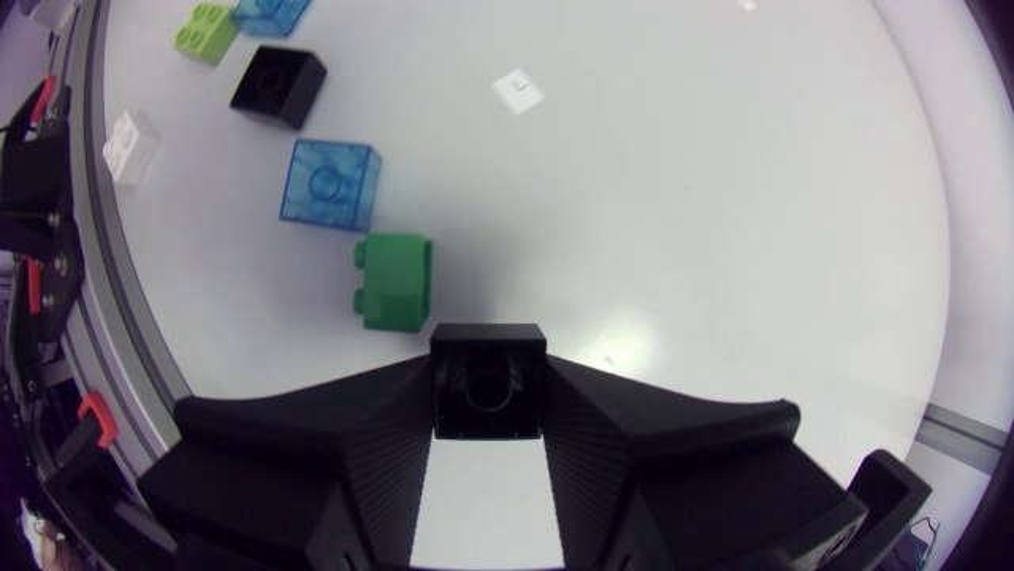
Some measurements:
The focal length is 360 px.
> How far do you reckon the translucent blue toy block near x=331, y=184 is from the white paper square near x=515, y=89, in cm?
8.6 cm.
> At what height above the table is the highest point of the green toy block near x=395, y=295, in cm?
3.2 cm.
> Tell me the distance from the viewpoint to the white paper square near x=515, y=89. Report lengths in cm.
14.2 cm.
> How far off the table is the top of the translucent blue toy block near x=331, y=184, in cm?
2.2 cm.
